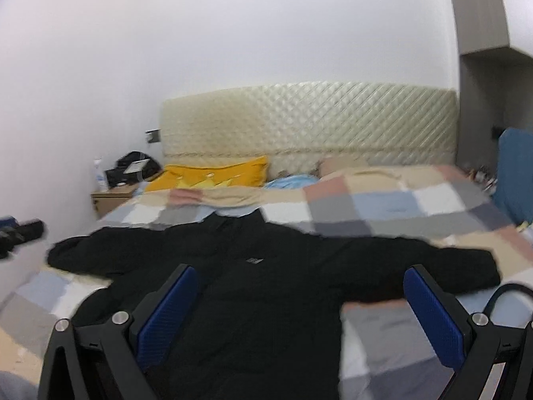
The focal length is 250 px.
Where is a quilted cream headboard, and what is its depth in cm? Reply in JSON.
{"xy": [297, 124], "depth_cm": 123.7}
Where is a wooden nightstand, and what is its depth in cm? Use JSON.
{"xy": [105, 201], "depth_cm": 114.6}
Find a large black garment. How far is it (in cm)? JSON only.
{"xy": [248, 375], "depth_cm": 27.8}
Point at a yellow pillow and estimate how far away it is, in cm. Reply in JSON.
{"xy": [250, 172], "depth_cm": 115.4}
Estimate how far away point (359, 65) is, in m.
1.171
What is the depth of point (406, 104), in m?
1.130
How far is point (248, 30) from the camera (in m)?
1.143
